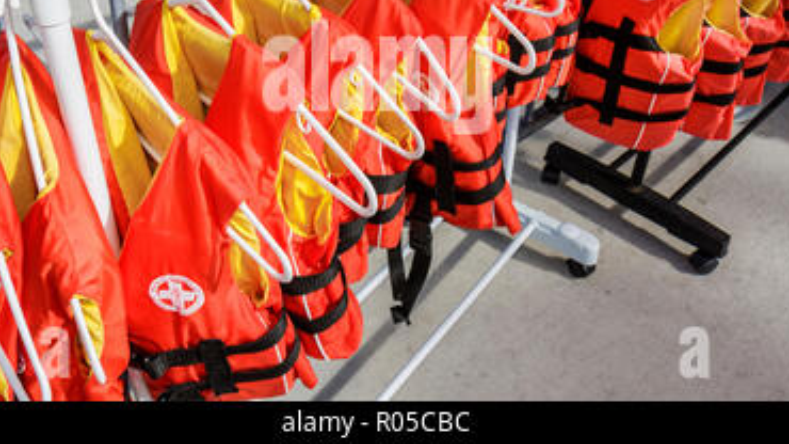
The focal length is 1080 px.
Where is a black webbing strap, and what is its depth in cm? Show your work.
Location: (216, 363)
Edge pixels: (131, 366), (299, 351)
Apparent span = sqrt((299 - 131)^2 + (366 - 351)^2) = 169 px
Actual span: about 20.1 cm
Depth = focal length * actual span / apparent span = 1080 * 20.1 / 169 = 128.4 cm
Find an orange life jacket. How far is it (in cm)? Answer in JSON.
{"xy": [318, 90], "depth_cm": 128.2}
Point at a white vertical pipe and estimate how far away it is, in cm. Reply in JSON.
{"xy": [71, 92], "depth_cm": 112.5}
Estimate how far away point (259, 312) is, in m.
1.301
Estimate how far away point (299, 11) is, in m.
1.313
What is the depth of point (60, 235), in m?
1.104
